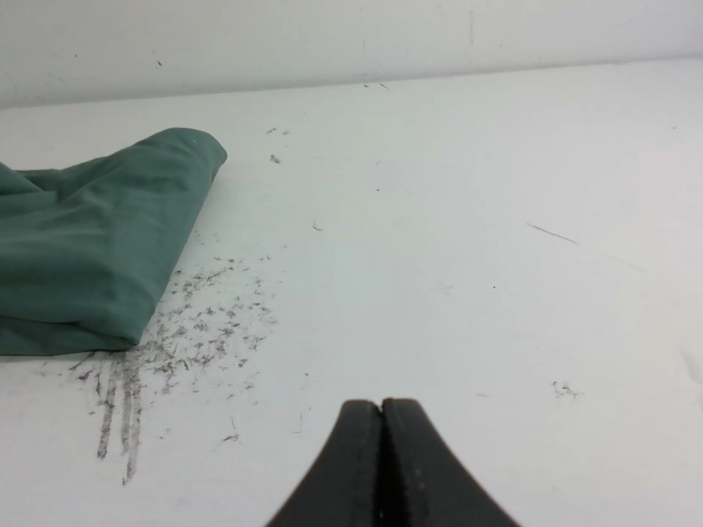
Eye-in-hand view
What's the distance to the surface at (335,329) from the camera position? A rough figure will do.
38 centimetres

Let me know whether the surface at (141,99) is farther from the camera than 50 centimetres. (Y/N)
Y

What's the z-distance of the surface at (312,328) from the camera? A rough figure will do.
38 centimetres

